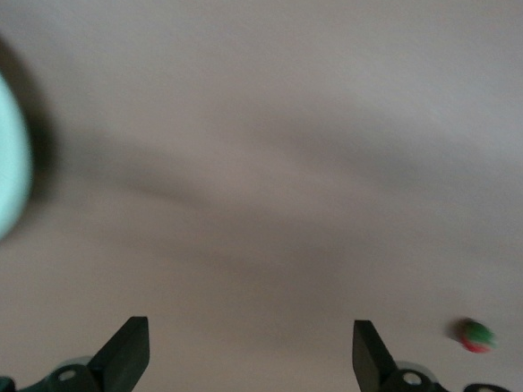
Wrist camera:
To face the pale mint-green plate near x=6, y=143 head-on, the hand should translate 18 cm to the left and 10 cm up.
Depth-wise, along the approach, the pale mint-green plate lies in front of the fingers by 9 cm.
